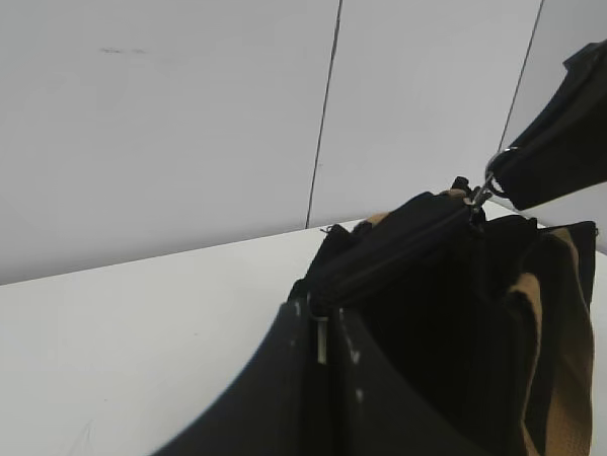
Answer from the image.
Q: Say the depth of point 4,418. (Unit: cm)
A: 34.0
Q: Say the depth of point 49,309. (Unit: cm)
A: 44.8
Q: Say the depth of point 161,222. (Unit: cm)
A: 56.7
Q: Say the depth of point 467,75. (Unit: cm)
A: 77.1
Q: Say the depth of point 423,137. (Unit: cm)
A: 77.1
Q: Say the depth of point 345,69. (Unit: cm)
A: 62.5
